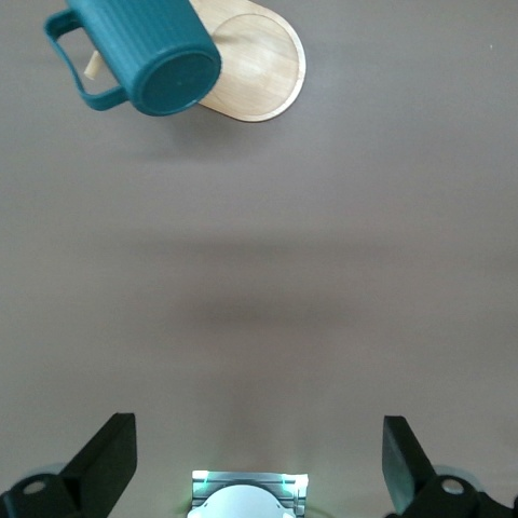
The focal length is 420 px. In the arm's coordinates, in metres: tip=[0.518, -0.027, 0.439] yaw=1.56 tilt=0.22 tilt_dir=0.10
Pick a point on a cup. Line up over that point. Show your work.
Cup: at (150, 52)
Going straight down, the gripper lands at: (271, 211)
Error right in the image ≈ -0.072 m
Error up in the image ≈ 0.160 m
Image right, in the arm's axes = (cos(yaw), sin(yaw)) = (cos(1.56), sin(1.56)) = (0.011, 1.000)
Image up, in the arm's axes = (-sin(yaw), cos(yaw)) = (-1.000, 0.011)
Move = error right × image right + error up × image up = -0.072 × (0.011, 1.000) + 0.160 × (-1.000, 0.011) = (-0.161, -0.070) m
Target = tip + move = (0.518, -0.027) + (-0.161, -0.070) = (0.357, -0.097) m
Distance to move = √((-0.161)² + (-0.070)²) = 0.176 m
Lined up before moving (within 0.02 m)? 0.176 ≥ 0.02, so no
